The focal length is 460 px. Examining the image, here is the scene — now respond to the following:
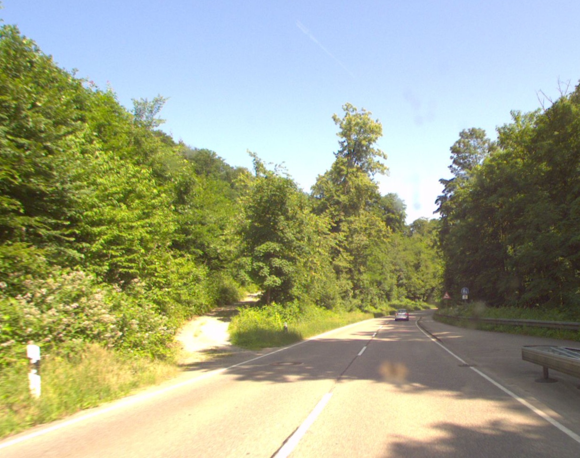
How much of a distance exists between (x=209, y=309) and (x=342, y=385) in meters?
28.9

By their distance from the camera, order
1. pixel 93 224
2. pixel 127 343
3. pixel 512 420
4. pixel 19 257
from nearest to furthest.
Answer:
pixel 512 420 → pixel 19 257 → pixel 127 343 → pixel 93 224

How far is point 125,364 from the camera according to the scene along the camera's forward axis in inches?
494

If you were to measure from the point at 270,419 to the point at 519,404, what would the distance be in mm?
3957

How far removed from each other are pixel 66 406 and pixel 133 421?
5.11 feet

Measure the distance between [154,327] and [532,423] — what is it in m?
14.0

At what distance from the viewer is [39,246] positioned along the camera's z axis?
14360 mm

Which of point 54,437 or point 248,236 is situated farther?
point 248,236

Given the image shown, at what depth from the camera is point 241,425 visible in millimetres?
6204

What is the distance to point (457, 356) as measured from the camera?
1456cm

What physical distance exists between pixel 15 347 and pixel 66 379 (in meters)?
2.96

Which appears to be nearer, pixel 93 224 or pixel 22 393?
pixel 22 393

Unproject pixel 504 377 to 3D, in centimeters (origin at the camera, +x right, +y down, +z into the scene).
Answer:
(488, 330, 935)

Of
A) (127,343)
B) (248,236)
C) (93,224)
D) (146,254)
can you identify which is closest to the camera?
(127,343)

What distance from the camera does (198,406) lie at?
7673 mm

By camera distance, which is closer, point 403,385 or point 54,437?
point 54,437

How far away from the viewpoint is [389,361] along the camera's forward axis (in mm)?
13473

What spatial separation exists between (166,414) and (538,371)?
27.1 ft

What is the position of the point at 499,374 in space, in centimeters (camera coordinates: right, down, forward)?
(506, 340, 990)

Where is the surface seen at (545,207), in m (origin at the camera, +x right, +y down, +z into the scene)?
(14.25, -1.38, 23.70)

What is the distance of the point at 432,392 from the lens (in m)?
7.93

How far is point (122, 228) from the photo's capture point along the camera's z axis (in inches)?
778

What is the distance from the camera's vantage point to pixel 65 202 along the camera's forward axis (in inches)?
613
